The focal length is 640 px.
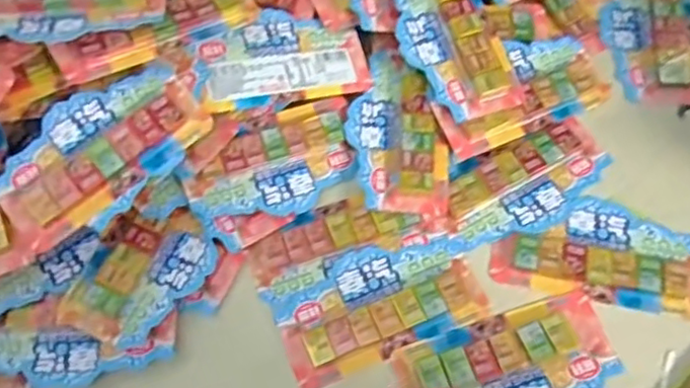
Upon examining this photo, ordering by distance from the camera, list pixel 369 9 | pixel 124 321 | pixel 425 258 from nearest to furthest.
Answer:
pixel 124 321 → pixel 425 258 → pixel 369 9

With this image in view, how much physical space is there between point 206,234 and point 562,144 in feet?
0.929

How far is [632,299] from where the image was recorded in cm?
46.3

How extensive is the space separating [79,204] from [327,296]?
18.3cm

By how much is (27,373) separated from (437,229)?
1.003ft

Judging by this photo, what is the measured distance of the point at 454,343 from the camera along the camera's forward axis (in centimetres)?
44.9

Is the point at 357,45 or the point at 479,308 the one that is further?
the point at 357,45

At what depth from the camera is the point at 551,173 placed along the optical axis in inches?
19.86

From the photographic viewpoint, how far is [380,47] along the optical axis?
21.18 inches

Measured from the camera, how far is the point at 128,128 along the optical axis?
42.8 centimetres

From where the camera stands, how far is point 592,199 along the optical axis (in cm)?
49.4

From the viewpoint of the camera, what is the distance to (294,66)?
1.651 ft

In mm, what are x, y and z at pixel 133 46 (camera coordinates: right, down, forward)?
(-143, -100, 427)

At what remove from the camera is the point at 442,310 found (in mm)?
453

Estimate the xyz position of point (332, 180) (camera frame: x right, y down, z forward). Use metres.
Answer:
(-0.010, -0.010, 0.499)

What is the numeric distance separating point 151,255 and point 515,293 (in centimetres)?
26.2

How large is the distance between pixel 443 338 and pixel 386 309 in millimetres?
44

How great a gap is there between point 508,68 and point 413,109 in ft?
0.264

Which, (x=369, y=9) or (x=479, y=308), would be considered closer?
(x=479, y=308)

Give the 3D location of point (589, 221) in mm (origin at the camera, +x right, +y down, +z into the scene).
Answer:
(181, 20, 486)

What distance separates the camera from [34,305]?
0.430m

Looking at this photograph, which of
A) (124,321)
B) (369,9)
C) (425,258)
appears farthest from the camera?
(369,9)

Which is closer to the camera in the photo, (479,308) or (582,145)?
(479,308)
